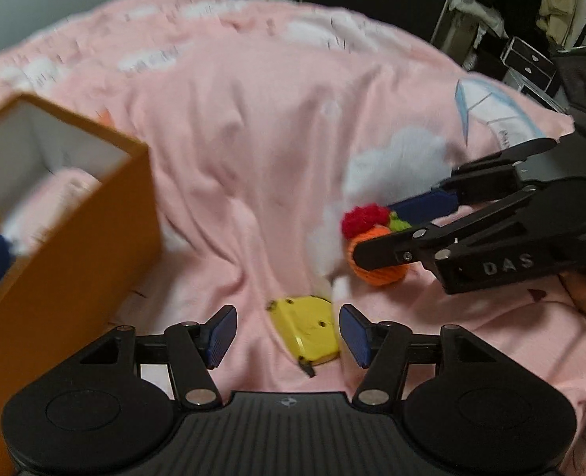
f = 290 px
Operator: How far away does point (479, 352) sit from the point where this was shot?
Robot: 0.072 m
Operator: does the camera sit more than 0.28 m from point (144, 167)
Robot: no
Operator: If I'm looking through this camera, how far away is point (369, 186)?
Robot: 0.189 m
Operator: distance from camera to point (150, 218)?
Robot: 0.188 m
